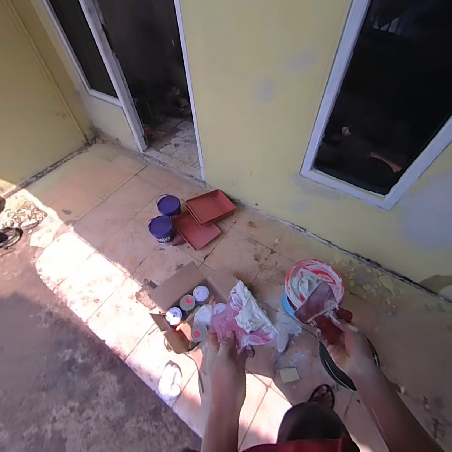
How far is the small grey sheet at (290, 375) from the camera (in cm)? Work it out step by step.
Edge pixels: (280, 377), (298, 372)
Real size ≈ 10.8 cm
Size in pixels = √((298 − 280)² + (377 − 372)²) = 19 px
Focal length ≈ 230 px
Depth = focal length × real size / size in pixels = 230 × 10.8 / 19 = 130.7 cm
